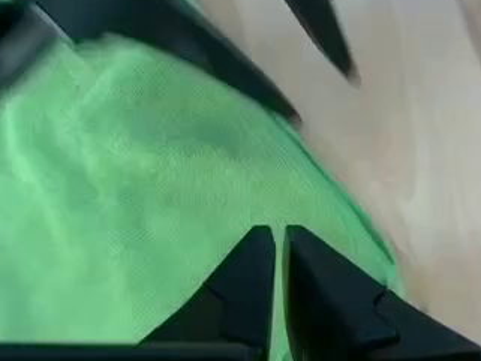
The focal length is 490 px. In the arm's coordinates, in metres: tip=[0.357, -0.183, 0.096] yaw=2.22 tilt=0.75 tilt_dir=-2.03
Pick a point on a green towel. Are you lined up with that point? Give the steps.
Green towel: pixel (110, 176)
Where the gripper would land if it went straight down: (352, 283)
Error right in the picture ≈ -0.121 m
Error up in the picture ≈ 0.058 m
Picture right, in the arm's axes = (cos(yaw), sin(yaw)) = (cos(2.22), sin(2.22)) = (-0.605, 0.797)
Picture up, in the arm's axes = (-sin(yaw), cos(yaw)) = (-0.797, -0.605)
Move = error right * picture right + error up * picture up = -0.121 * (-0.605, 0.797) + 0.058 * (-0.797, -0.605) = (0.027, -0.132) m
Goal = tip + move = (0.357, -0.183) + (0.027, -0.132) = (0.384, -0.315) m
Distance to move = sqrt(0.027^2 + (-0.132)^2) = 0.135 m
Lined up (within 0.02 m)? 0.135 >= 0.02, so no
